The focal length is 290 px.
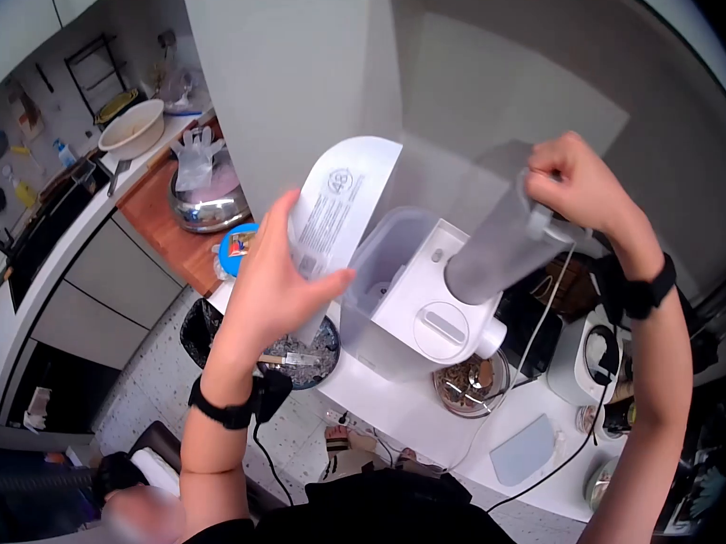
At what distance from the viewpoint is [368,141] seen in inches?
10.22

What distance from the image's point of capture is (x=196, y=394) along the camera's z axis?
23.2 centimetres

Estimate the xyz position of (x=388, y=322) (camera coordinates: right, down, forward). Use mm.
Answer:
(35, 68, 392)

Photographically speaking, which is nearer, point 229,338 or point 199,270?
point 229,338

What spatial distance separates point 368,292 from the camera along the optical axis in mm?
624

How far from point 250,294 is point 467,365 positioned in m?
0.601

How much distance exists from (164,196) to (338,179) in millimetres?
921

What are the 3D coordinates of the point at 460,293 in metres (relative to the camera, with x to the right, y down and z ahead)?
(0.149, 0.033, 0.427)

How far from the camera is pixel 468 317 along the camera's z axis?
0.419m

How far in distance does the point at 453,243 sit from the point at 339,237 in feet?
0.907

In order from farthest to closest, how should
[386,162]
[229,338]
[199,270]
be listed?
[199,270] > [386,162] > [229,338]

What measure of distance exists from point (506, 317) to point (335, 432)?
1.050 meters

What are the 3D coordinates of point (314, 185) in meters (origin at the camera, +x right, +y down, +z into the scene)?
(-0.047, -0.085, 0.273)

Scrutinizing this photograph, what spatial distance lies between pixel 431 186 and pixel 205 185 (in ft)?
2.030

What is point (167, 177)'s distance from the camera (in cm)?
89.5

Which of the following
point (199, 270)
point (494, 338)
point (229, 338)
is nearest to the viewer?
point (229, 338)

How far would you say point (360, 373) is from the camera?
65.4 cm

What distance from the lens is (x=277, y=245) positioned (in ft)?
0.768

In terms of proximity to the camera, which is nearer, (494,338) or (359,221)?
(359,221)

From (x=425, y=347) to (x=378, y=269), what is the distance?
0.261 meters

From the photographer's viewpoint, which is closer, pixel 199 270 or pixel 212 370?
pixel 212 370

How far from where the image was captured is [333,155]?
0.881 ft

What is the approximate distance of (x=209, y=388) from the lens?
0.224m
